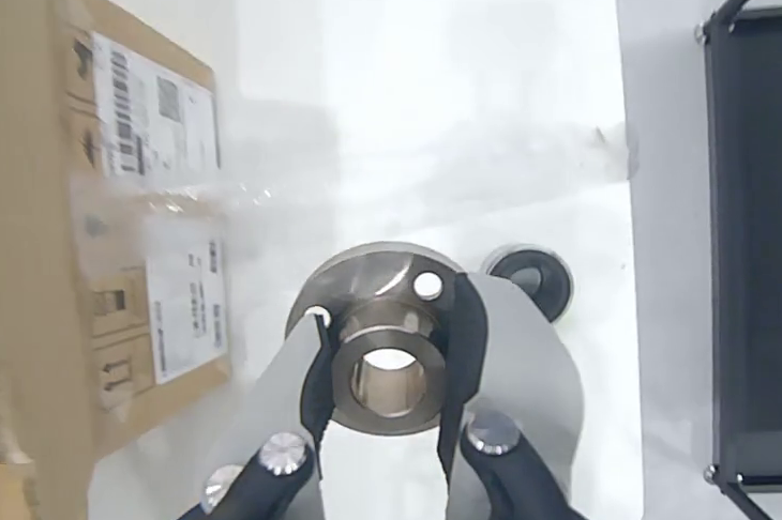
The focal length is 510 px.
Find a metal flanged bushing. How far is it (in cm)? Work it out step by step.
Pixel: (381, 297)
Edges: (358, 430), (379, 243)
Apparent span = √((379 − 358)² + (430 − 243)²) = 188 px
Physical span ≈ 4.8 cm
Depth = focal length × physical span / apparent span = 510 × 4.8 / 188 = 13.0 cm
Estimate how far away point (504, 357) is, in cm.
10.1
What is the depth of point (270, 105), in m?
0.37
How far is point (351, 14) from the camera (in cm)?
35.1
